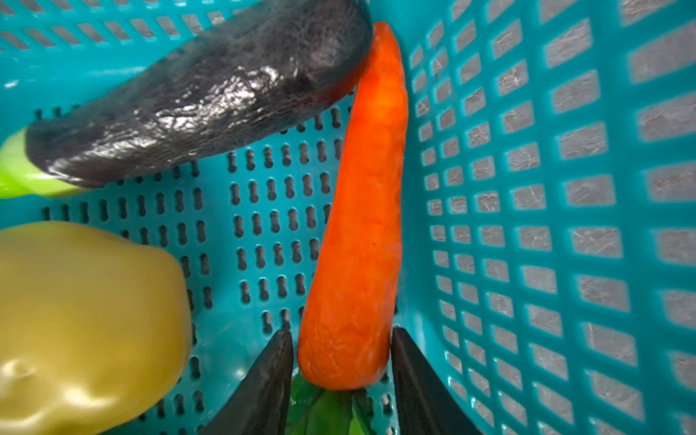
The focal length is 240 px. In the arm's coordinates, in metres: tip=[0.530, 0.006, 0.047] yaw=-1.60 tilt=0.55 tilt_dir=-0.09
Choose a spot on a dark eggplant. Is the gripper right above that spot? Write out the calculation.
Dark eggplant: pixel (264, 70)
Going straight down, the gripper lands at: (339, 346)
Offset right in the picture ≈ -0.026 m
Offset up in the picture ≈ 0.094 m
Picture right, in the arm's axes = (cos(yaw), sin(yaw)) = (cos(-1.60), sin(-1.60)) = (-0.029, -1.000)
Picture up, in the arm's axes = (-sin(yaw), cos(yaw)) = (1.000, -0.029)
Move = offset right × picture right + offset up × picture up = -0.026 × (-0.029, -1.000) + 0.094 × (1.000, -0.029) = (0.095, 0.023) m
New position = tip + move = (0.530, 0.006) + (0.095, 0.023) = (0.625, 0.029) m
Distance to move = √(0.095² + 0.023²) = 0.098 m
Lined up (within 0.02 m)? 0.098 ≥ 0.02, so no
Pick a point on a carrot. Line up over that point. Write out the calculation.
Carrot: pixel (349, 309)
Going straight down, the gripper lands at: (339, 346)
Offset right in the picture ≈ 0.003 m
Offset up in the picture ≈ 0.018 m
Picture right, in the arm's axes = (cos(yaw), sin(yaw)) = (cos(-1.60), sin(-1.60)) = (-0.029, -1.000)
Picture up, in the arm's axes = (-sin(yaw), cos(yaw)) = (1.000, -0.029)
Move = offset right × picture right + offset up × picture up = 0.003 × (-0.029, -1.000) + 0.018 × (1.000, -0.029) = (0.018, -0.004) m
New position = tip + move = (0.530, 0.006) + (0.018, -0.004) = (0.548, 0.002) m
Distance to move = √(0.018² + (-0.004)²) = 0.018 m
Lined up before moving (within 0.02 m)? 0.018 < 0.02, so yes
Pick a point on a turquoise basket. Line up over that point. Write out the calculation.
Turquoise basket: pixel (547, 302)
Going straight down, the gripper lands at: (339, 346)
Offset right in the picture ≈ 0.056 m
Offset up in the picture ≈ 0.024 m
Picture right, in the arm's axes = (cos(yaw), sin(yaw)) = (cos(-1.60), sin(-1.60)) = (-0.029, -1.000)
Picture up, in the arm's axes = (-sin(yaw), cos(yaw)) = (1.000, -0.029)
Move = offset right × picture right + offset up × picture up = 0.056 × (-0.029, -1.000) + 0.024 × (1.000, -0.029) = (0.022, -0.057) m
New position = tip + move = (0.530, 0.006) + (0.022, -0.057) = (0.552, -0.051) m
Distance to move = √(0.022² + (-0.057)²) = 0.061 m
Lined up before moving (within 0.02 m)? 0.061 ≥ 0.02, so no
